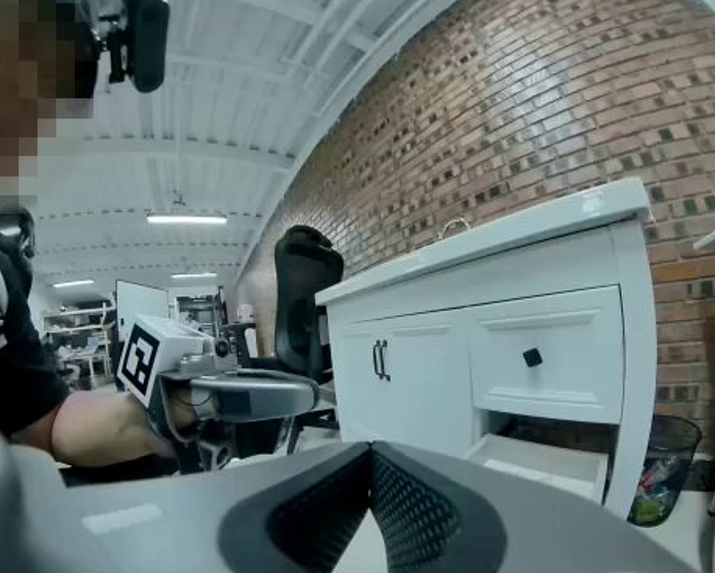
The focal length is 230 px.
what is distance of the point at (206,461) to the camera
[centimetres] A rough figure will do. Leave out the unit.
16

Estimate how far from the lens the point at (247,160) is. [centimetres] A rough figure will do. Leave out the unit.
252

How far apart, point to point, are the point at (384,505) and the point at (362,238)? [centimetres] A rough figure will do. Leave out the unit.
155

Does the camera see the point at (476,355) from a shorter distance than the point at (362,238)?
yes

Looking from the camera, how much further away is the point at (450,386) than the point at (208,380)? [centimetres] A rough figure will do. Leave out the unit.
33

I'd like the distance from the camera to the point at (384,505). [centimetres] A rough figure will do. Leave out the unit.
7

